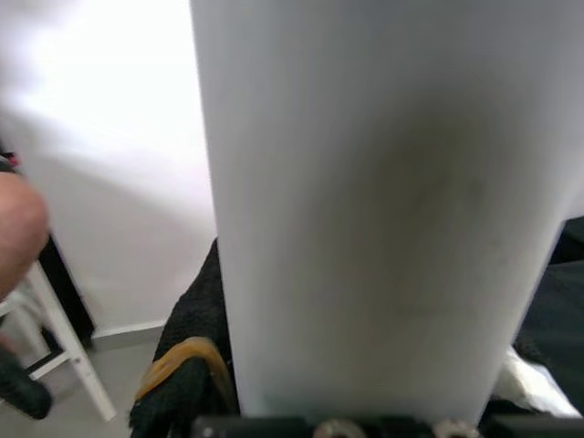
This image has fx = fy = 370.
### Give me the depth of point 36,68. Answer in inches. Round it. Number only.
33

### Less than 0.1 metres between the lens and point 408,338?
yep

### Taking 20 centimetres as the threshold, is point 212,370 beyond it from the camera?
nope

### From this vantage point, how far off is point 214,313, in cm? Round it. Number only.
7

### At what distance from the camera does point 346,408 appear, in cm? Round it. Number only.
6

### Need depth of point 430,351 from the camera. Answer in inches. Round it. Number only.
2

